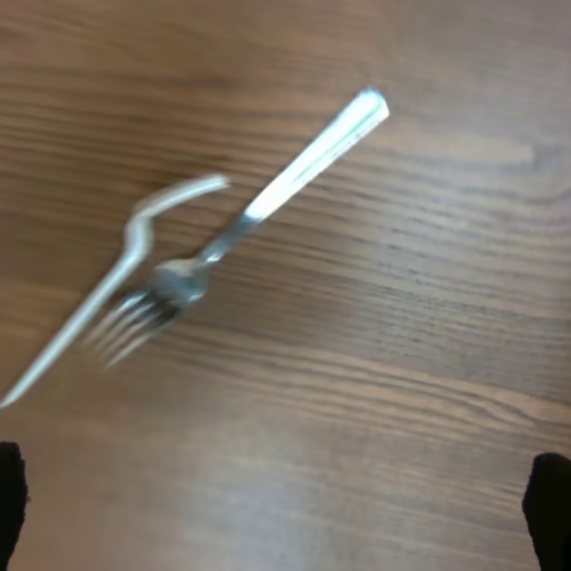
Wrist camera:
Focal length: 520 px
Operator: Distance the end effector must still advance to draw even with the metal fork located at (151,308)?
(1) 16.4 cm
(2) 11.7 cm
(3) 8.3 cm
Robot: (1)
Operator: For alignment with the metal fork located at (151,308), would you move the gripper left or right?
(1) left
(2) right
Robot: (1)
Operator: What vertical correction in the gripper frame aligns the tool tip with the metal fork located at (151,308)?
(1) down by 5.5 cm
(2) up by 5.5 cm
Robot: (1)
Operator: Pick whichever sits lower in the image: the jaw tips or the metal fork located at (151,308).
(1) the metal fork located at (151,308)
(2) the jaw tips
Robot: (2)
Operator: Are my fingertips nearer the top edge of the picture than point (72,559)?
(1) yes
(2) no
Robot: (1)
